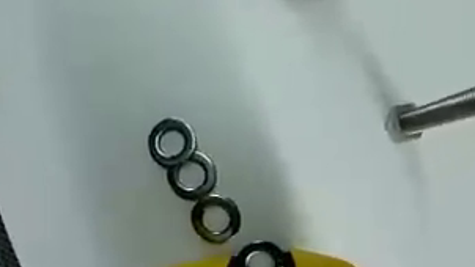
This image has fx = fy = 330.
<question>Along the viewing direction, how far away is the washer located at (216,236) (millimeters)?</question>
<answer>124 mm.</answer>
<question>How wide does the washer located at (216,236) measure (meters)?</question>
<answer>0.02 m.</answer>
